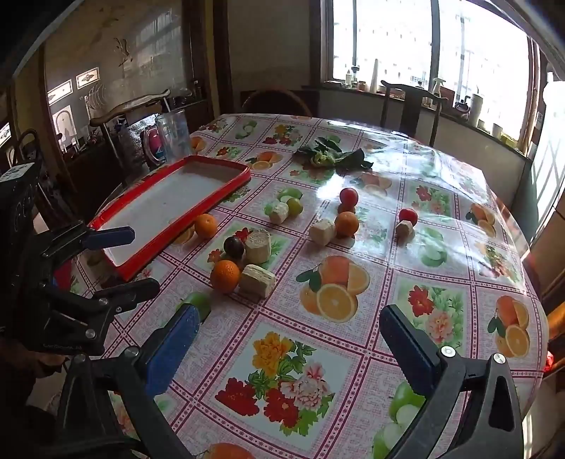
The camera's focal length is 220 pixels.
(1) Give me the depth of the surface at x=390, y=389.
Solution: ~6.0 in
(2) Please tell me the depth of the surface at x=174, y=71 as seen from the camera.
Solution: ~44.1 in
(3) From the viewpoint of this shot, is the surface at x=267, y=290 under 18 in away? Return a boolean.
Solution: true
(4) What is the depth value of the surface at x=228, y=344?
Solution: ~7.7 in
